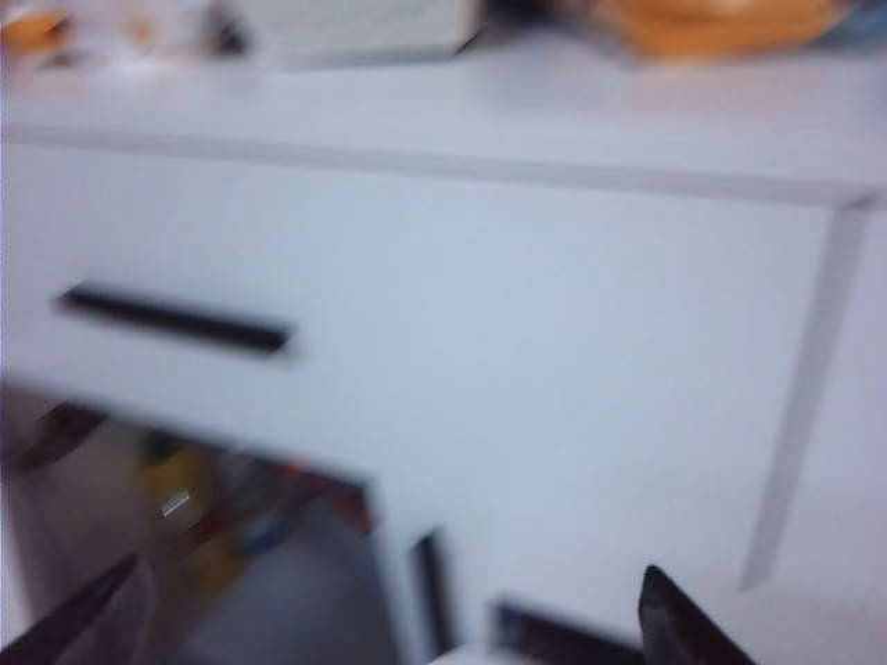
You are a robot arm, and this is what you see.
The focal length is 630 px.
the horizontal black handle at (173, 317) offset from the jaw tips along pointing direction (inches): 8
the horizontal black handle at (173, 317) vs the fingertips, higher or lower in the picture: higher
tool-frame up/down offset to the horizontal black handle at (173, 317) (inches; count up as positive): -3
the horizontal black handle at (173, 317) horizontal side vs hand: left
